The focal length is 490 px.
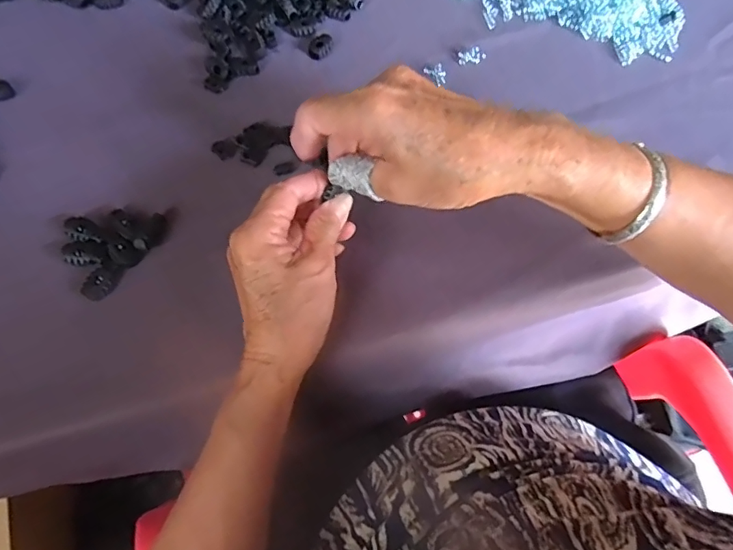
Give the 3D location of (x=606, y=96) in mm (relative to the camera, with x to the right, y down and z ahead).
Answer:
(206, -153, 424)

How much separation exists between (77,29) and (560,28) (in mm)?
416

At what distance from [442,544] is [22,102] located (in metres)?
0.44

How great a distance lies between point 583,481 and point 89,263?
0.34m

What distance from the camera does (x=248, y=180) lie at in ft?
1.24

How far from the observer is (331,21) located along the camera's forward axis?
426 mm

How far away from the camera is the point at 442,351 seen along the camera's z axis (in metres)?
0.38

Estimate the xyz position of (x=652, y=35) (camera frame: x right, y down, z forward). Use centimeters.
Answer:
(25.5, -21.3, 44.0)

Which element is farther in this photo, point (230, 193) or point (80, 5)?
point (80, 5)

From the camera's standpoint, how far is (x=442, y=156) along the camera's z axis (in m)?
0.25

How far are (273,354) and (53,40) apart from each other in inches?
13.47

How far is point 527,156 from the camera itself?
24.2cm

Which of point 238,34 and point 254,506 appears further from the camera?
point 238,34

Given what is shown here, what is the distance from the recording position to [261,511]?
272 millimetres

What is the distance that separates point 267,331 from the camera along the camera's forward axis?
0.917ft

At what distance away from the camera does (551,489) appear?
0.906 ft

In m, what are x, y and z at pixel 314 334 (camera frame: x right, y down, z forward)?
(-0.031, 0.035, 0.291)

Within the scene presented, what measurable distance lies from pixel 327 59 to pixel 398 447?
12.43 inches

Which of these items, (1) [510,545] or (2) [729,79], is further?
(2) [729,79]

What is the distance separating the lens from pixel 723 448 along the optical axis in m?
0.37

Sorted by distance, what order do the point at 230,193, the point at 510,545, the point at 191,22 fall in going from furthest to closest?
the point at 191,22 → the point at 230,193 → the point at 510,545

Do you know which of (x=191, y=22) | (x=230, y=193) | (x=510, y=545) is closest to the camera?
(x=510, y=545)

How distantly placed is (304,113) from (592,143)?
6.04 inches
